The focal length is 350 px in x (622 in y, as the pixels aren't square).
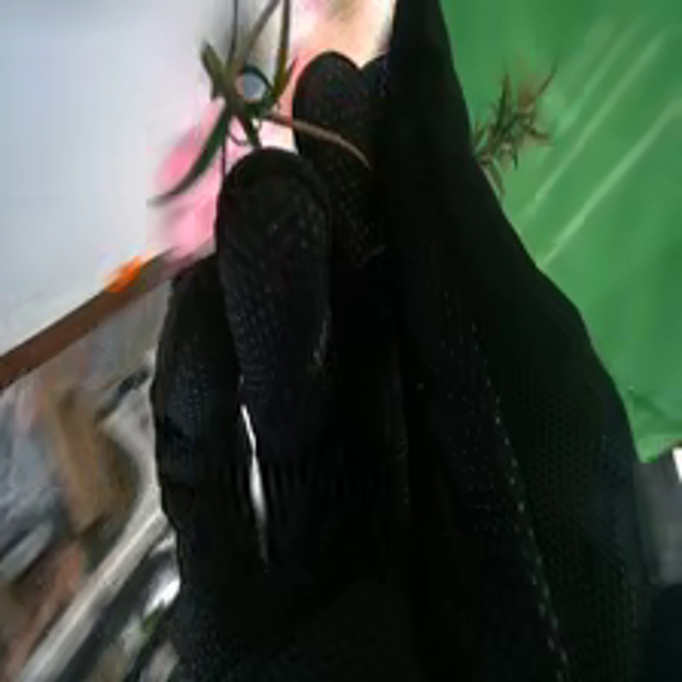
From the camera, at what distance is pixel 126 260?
230 mm

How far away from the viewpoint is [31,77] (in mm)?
135

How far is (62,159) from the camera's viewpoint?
0.530 feet

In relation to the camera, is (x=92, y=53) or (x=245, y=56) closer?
(x=92, y=53)

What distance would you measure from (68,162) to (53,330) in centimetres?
7.9

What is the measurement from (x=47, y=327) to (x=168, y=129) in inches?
4.02

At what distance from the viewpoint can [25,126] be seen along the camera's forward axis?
0.142 meters

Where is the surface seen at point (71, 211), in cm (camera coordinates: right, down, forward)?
(-14.4, -3.8, 18.0)

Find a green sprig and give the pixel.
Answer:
(232, 92)

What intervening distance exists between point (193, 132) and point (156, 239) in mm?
56

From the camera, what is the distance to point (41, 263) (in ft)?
0.596

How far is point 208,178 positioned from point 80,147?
0.282 feet

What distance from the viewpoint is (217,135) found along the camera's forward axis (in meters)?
0.230

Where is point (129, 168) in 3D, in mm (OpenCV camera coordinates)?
(-122, -54, 194)

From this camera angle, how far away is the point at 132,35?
0.157 meters

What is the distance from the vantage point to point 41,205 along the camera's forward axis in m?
0.165
